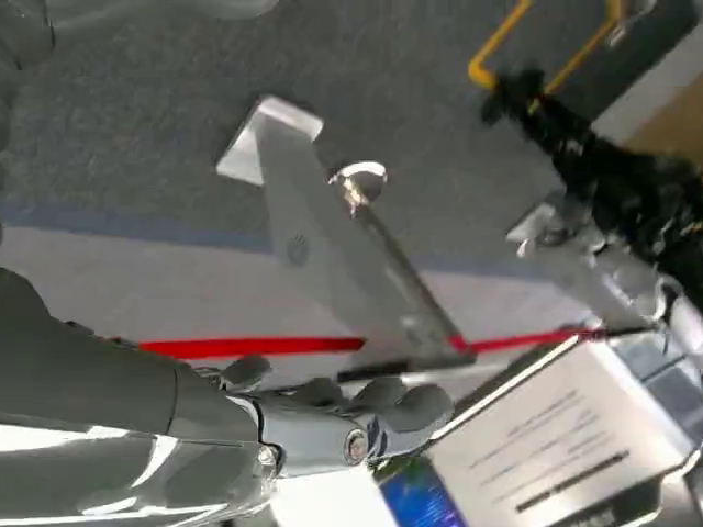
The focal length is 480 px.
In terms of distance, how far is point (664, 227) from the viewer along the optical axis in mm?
1602

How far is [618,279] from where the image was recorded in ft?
5.047

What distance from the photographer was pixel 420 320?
127.6 centimetres

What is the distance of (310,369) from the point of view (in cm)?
370.3

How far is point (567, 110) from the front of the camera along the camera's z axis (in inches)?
80.17

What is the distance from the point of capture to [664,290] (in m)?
1.461

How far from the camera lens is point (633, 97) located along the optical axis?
2.625 m
